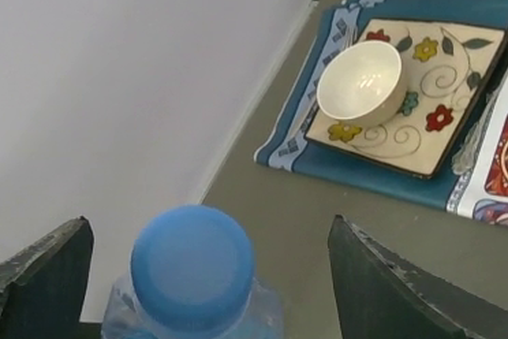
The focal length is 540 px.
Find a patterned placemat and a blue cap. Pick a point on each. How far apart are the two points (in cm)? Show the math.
Patterned placemat: at (492, 178), depth ~ 57.8 cm
Blue cap: at (191, 261), depth ~ 13.9 cm
Difference across the image ~ 30.0 cm
Depth difference = 57.8 - 13.9 = 43.9 cm
Total distance = sqrt(difference across the image**2 + depth difference**2) = sqrt(30.0**2 + 43.9**2) = 53.2 cm
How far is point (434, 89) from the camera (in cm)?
67.0
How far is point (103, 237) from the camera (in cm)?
86.5
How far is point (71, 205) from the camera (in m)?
0.82
